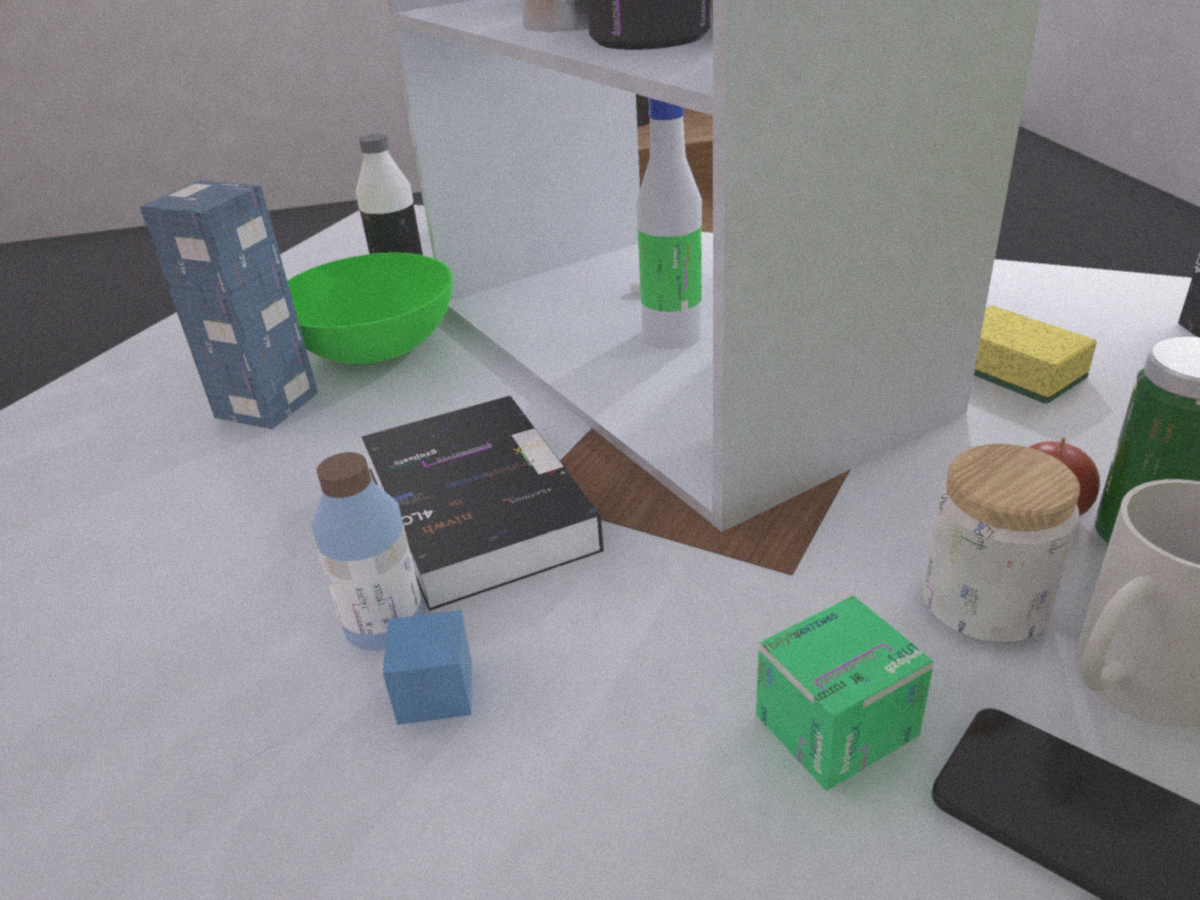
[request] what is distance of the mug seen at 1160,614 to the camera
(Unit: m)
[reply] 0.48 m
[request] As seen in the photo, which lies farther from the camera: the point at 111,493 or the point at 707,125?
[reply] the point at 707,125
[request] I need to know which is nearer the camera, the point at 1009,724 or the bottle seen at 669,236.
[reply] the point at 1009,724
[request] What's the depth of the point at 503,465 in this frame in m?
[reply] 0.71 m
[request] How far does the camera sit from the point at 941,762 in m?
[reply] 0.51 m
